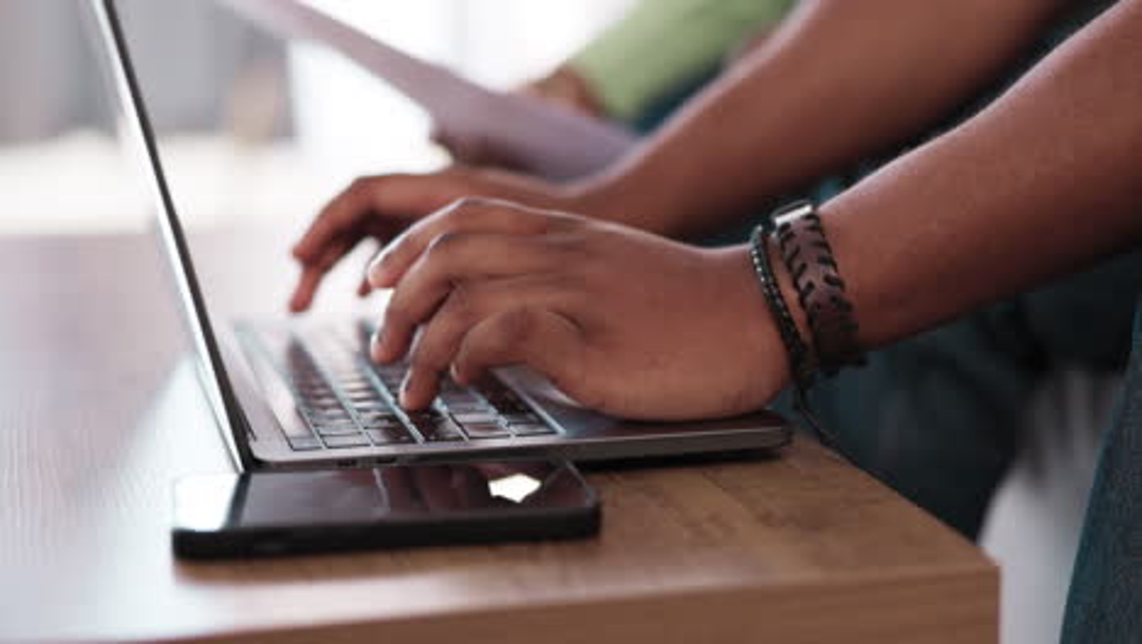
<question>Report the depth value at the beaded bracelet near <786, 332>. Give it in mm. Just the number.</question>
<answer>838</answer>
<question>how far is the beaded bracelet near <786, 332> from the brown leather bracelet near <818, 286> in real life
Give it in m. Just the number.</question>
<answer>0.022</answer>
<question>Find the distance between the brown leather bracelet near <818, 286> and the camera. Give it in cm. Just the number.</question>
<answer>84.6</answer>
